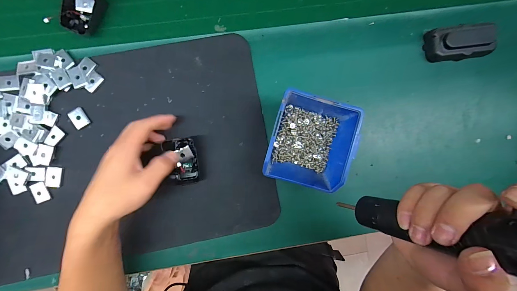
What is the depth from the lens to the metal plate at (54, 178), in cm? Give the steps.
Edge pixels: (53, 167), (53, 187)
True size across the line of sight ≈ 3.0 cm
Apparent size = 187 - 167 = 20 px
Focal length ≈ 230 px
Depth = focal length * true size / apparent size = 230 * 3.0 / 20 = 34.5 cm
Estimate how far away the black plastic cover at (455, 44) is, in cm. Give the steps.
Edge pixels: (422, 48), (497, 37)
True size across the line of sight ≈ 11.8 cm
Apparent size = sqrt((497 - 422)^2 + (48 - 37)^2) = 76 px
Depth = focal length * true size / apparent size = 230 * 11.8 / 76 = 35.7 cm
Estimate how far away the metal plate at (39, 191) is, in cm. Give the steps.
Edge pixels: (36, 182), (44, 201)
True size across the line of sight ≈ 3.0 cm
Apparent size = sqrt((44 - 36)^2 + (201 - 182)^2) = 21 px
Depth = focal length * true size / apparent size = 230 * 3.0 / 21 = 32.9 cm
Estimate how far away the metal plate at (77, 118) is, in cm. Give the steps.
Edge pixels: (73, 110), (84, 127)
True size across the line of sight ≈ 3.0 cm
Apparent size = sqrt((84 - 73)^2 + (127 - 110)^2) = 20 px
Depth = focal length * true size / apparent size = 230 * 3.0 / 20 = 34.5 cm
